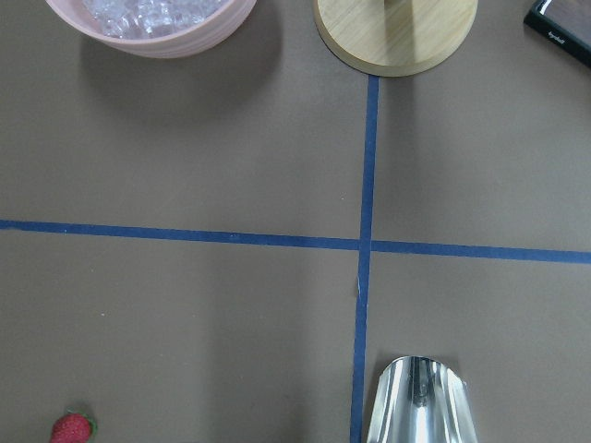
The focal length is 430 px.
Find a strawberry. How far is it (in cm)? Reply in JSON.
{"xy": [75, 428], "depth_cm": 37.8}
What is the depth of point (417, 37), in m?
0.39
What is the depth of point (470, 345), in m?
0.38
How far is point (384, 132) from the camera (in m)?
0.40
